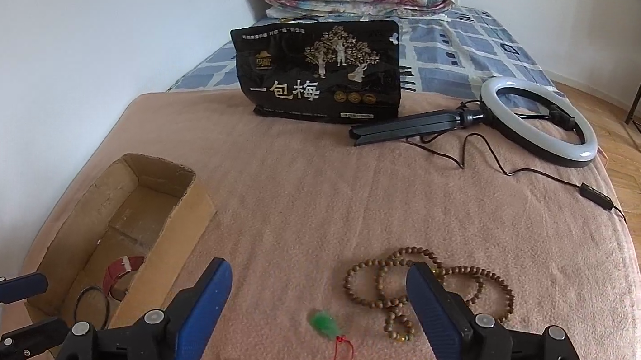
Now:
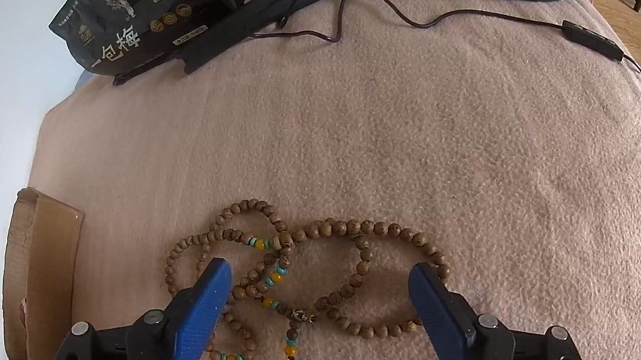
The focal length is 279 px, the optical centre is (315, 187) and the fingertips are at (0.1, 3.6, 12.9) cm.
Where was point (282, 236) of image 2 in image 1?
[441, 270]
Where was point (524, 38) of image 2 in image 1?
[557, 192]
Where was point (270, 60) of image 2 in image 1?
[421, 165]
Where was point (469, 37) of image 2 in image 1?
[530, 187]
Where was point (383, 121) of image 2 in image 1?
[487, 224]
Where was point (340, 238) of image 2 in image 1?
[467, 275]
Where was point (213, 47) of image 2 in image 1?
[379, 136]
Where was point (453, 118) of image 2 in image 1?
[518, 230]
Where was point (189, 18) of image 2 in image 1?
[368, 106]
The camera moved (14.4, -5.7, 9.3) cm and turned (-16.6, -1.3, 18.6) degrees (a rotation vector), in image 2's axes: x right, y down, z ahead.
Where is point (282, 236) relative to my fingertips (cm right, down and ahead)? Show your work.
Same point in image 1: (441, 270)
Lens distortion: too large to triangulate
Depth: about 13.8 cm
Right of the camera = (x - centre x) * depth / focal length = (282 - 315) * 13.8 / 279 = -1.6 cm
Down from the camera = (y - centre y) * depth / focal length = (236 - 187) * 13.8 / 279 = 2.4 cm
Offset = (right, down, depth) - fingertips = (-1.6, 2.4, 13.8) - (0.1, 3.6, 12.9) = (-1.7, -1.2, 0.9) cm
Would closing now pinch that exact spot? maybe
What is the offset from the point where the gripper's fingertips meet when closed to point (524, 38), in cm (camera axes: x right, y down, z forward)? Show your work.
Same point in image 1: (557, 192)
Lens distortion: too large to triangulate
Depth: about 14.5 cm
Right of the camera: about 15.9 cm
Down from the camera: about -11.4 cm
Offset = (right, down, depth) - fingertips = (15.9, -11.4, 14.5) - (0.1, 3.6, 12.9) = (15.8, -15.0, 1.6) cm
Would closing now pinch that exact spot? no
